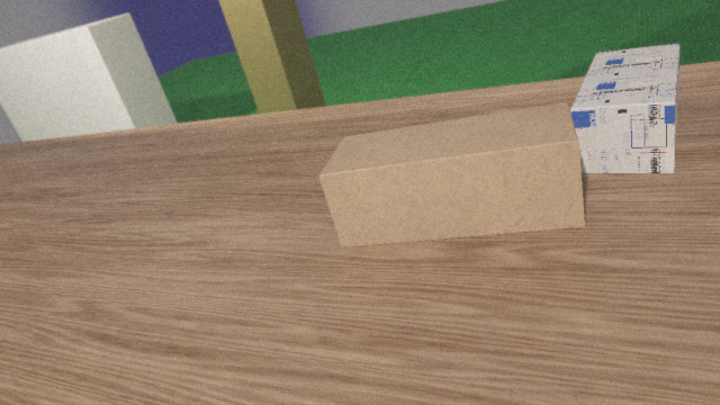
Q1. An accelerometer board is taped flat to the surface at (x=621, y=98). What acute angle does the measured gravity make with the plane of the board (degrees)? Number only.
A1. 90

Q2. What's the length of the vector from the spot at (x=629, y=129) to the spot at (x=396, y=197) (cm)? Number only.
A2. 15

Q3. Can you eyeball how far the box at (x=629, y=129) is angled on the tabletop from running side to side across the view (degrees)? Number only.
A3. 61

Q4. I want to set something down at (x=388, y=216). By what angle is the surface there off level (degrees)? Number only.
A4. 90

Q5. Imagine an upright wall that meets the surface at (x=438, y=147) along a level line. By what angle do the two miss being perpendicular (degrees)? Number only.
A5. 0

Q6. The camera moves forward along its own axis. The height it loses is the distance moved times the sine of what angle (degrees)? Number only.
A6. 26

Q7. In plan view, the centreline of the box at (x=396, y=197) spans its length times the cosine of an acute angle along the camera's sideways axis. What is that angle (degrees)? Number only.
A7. 14

